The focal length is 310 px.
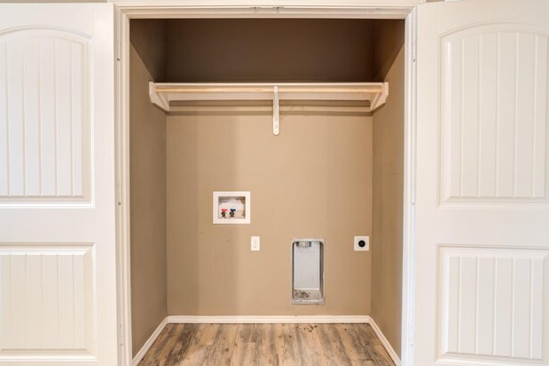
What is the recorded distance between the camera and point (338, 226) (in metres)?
2.48

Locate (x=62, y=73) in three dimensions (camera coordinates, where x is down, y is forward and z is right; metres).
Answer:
(-0.55, 1.55, -1.06)

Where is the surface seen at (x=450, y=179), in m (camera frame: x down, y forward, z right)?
(-0.02, 1.56, 0.88)

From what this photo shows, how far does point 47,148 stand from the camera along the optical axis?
60.9 inches

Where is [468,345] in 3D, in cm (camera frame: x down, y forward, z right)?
(81, 157, 97)

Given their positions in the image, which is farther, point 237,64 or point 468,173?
point 237,64

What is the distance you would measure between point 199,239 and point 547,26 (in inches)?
96.1

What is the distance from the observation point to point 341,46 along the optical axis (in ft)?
8.15

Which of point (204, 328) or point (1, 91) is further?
point (204, 328)

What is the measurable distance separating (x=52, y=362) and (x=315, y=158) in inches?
80.0

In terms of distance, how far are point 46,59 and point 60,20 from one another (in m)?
0.20

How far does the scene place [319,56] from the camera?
249 cm

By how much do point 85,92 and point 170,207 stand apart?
1115mm

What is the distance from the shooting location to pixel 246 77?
248 cm

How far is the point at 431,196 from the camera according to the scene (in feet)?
5.14

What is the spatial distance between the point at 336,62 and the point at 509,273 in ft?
5.96

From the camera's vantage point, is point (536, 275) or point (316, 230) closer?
point (536, 275)

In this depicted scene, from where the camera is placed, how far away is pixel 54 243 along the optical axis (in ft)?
5.11

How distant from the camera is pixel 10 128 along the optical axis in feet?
5.07

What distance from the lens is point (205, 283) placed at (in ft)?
8.11

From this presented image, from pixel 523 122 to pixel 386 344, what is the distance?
1.56 metres
